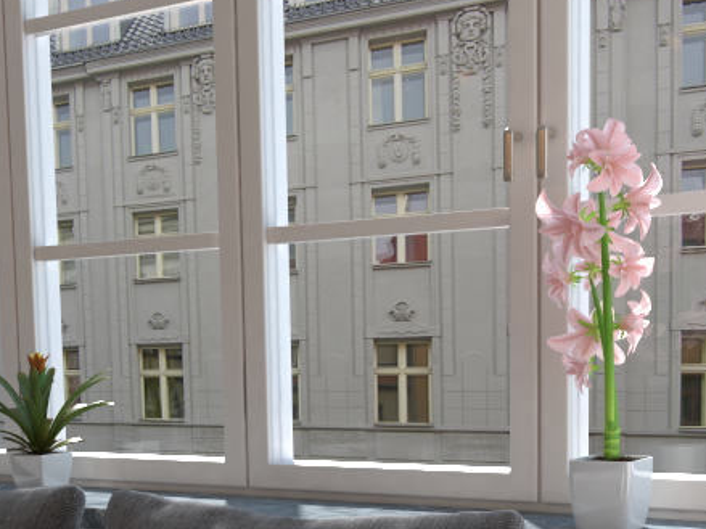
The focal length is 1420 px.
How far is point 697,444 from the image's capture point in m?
56.0

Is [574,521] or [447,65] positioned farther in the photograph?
[447,65]

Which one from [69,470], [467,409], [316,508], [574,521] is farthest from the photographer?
[467,409]

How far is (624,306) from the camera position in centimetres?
5790

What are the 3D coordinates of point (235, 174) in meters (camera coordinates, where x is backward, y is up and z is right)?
(-3.11, 0.19, -0.25)

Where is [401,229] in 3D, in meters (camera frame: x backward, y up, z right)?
(-2.91, 0.07, 0.09)

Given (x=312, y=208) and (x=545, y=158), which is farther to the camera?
(x=312, y=208)

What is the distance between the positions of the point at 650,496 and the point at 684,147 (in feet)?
185

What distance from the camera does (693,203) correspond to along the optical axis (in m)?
2.60

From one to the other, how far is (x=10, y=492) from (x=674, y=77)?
56.7 m

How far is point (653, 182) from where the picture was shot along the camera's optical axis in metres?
2.45

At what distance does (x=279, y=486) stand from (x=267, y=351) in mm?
292

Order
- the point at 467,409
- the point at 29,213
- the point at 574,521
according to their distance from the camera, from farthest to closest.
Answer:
the point at 467,409, the point at 29,213, the point at 574,521

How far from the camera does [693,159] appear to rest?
2245 inches

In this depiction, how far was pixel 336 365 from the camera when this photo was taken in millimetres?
62591

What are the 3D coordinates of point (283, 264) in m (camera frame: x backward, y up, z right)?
(-36.05, -0.01, -1.73)

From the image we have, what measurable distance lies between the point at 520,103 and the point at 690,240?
55.6 m

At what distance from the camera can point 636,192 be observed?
247 cm

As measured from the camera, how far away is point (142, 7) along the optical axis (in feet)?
10.8

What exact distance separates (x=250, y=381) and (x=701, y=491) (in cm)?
100

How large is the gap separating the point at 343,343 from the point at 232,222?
195 ft

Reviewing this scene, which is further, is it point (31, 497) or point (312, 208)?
point (312, 208)

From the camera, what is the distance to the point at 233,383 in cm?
310
